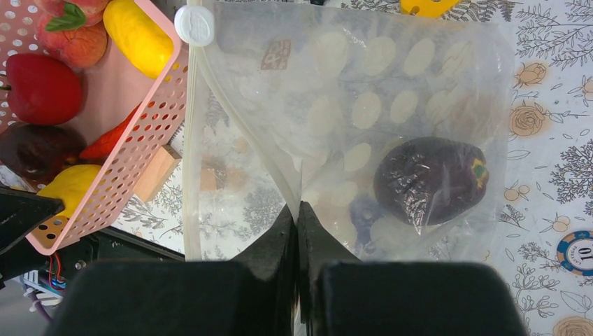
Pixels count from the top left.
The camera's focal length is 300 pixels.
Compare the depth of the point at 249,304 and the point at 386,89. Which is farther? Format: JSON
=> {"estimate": "point at 386,89"}
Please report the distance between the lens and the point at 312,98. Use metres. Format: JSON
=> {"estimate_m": 0.305}
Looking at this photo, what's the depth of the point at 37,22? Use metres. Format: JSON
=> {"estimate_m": 0.343}
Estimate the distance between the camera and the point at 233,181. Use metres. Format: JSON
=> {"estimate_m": 0.348}
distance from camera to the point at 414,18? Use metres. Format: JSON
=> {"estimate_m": 0.274}
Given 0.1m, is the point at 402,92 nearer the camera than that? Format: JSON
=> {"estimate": false}
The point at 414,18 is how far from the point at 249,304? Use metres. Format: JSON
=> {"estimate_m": 0.303}
